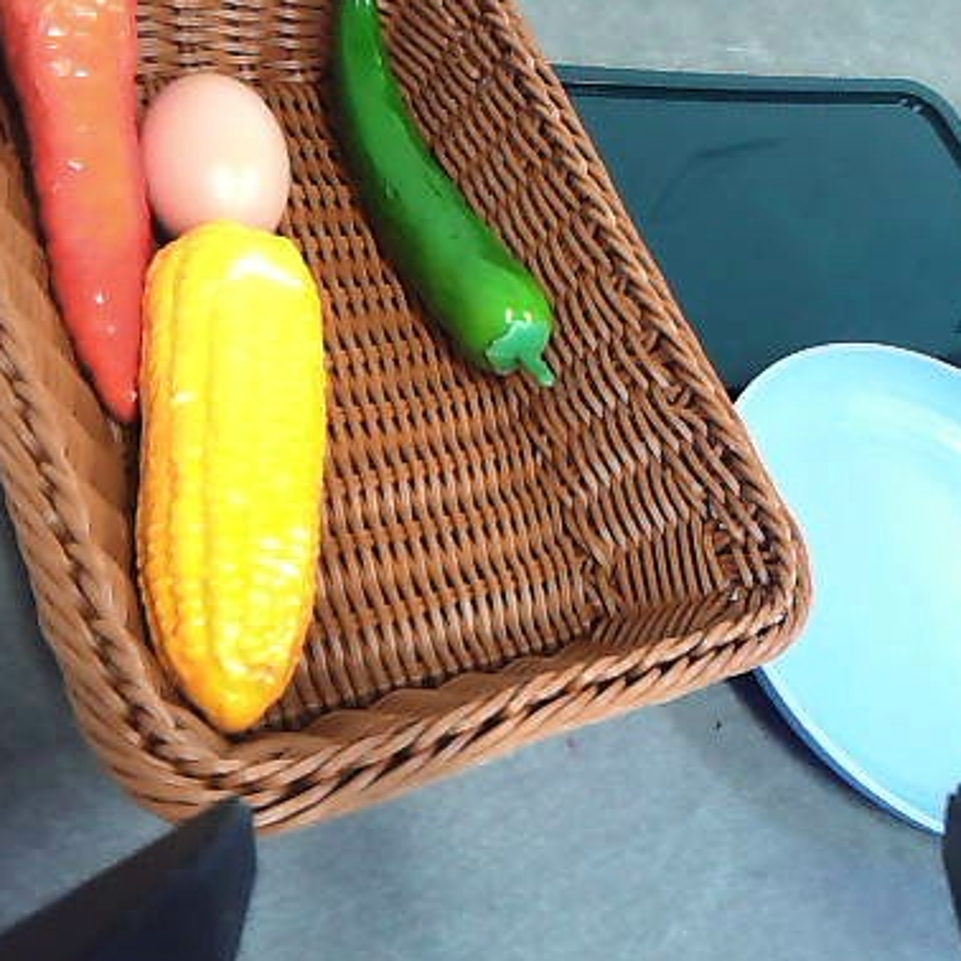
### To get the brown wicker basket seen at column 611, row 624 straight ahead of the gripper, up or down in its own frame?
Down.

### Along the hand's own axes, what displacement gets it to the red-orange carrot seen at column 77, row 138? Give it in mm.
143 mm to the left, then 64 mm up, then 227 mm forward.

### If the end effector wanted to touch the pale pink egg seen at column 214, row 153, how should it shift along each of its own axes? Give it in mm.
113 mm to the left, then 60 mm up, then 246 mm forward.

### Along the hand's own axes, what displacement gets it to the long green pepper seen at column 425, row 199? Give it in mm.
59 mm to the left, then 45 mm up, then 284 mm forward.

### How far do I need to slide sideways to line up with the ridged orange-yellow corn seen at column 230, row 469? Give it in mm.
90 mm to the left.

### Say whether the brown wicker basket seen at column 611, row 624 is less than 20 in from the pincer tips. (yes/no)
Yes.

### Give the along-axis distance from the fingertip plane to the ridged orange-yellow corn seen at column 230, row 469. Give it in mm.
160 mm.

